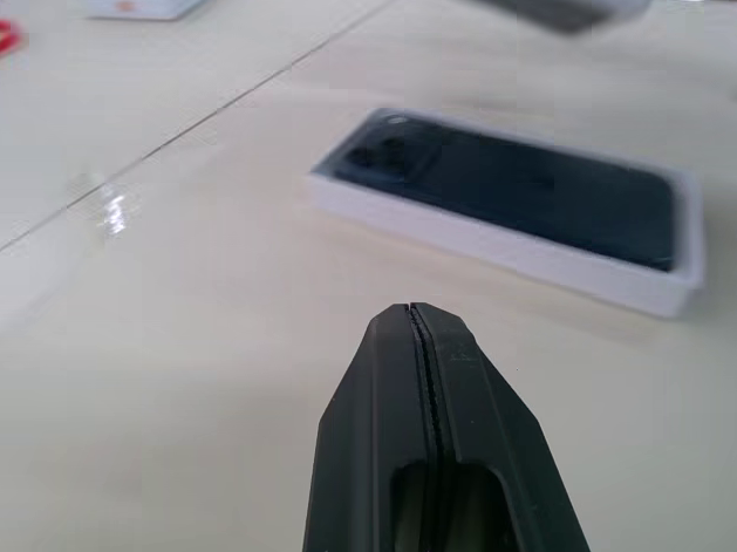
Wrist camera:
The white box at column 496, row 245 appears at a camera distance of 20.2 cm.
Of the point at column 120, row 159 and the point at column 362, row 181, the shallower in depth is the point at column 362, row 181.
Looking through the camera, the point at column 409, row 212 is about 21.5 cm away.
The distance from the camera to the point at column 320, row 202 is 24.1 cm.
From the lens, the point at column 463, row 359 is about 7.2 cm away.
The distance from the camera to the point at column 144, row 202 is 26.1 cm.
From where the picture was taken, the point at column 444, row 154 is about 23.8 cm away.
